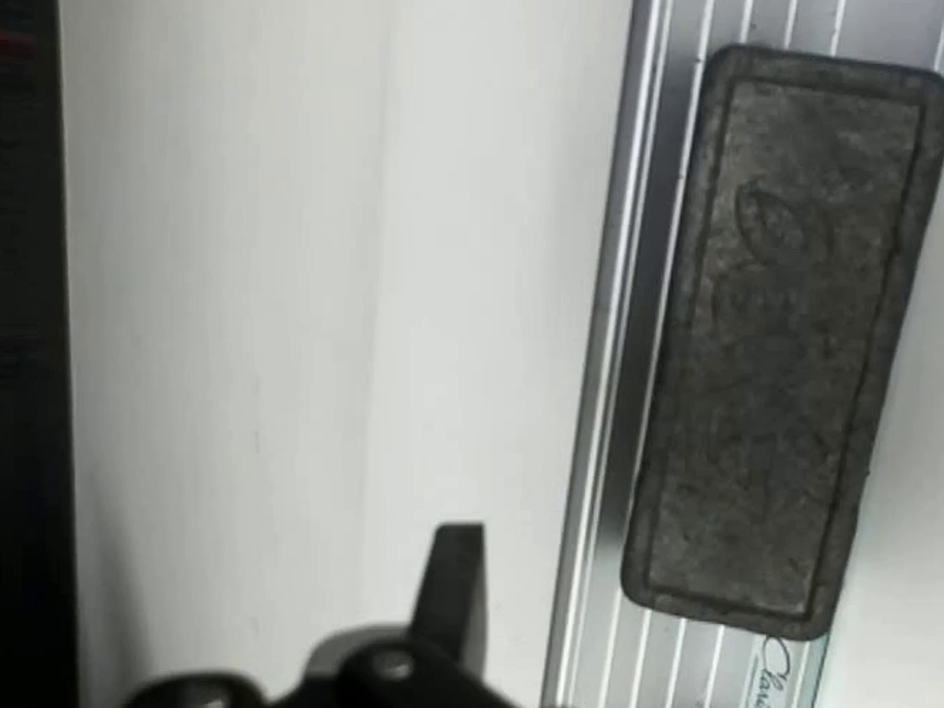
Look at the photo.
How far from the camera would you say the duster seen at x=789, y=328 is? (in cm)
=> Looks like 21.0 centimetres.
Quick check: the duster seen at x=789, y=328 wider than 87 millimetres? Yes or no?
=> No.
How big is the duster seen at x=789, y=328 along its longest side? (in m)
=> Maybe 0.118 metres.
